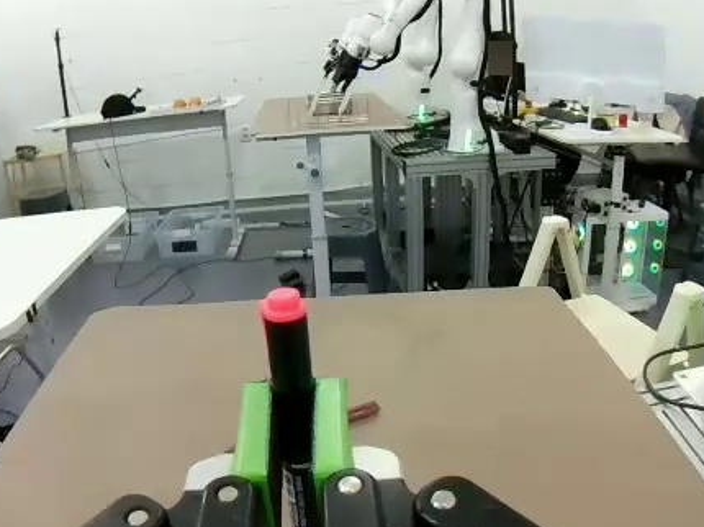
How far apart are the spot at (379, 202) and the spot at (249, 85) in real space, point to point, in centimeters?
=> 155.6 centimeters.
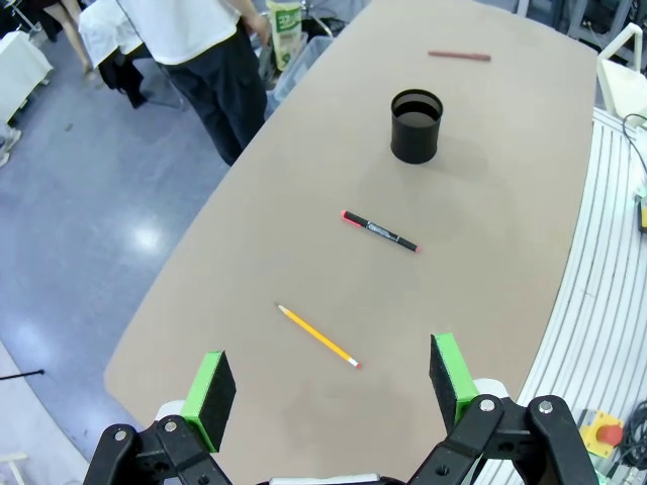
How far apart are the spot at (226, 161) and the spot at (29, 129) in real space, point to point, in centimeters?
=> 255.2 centimeters.
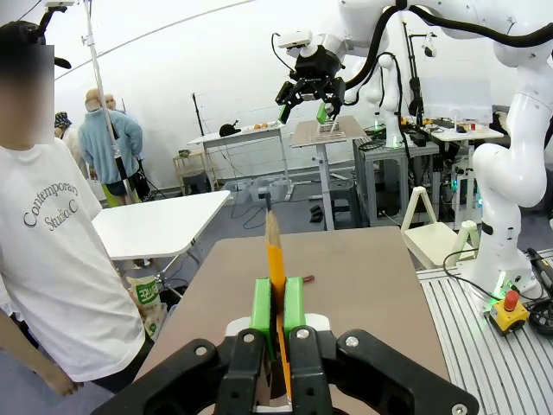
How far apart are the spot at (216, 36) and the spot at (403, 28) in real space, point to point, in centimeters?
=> 255.5 centimeters.
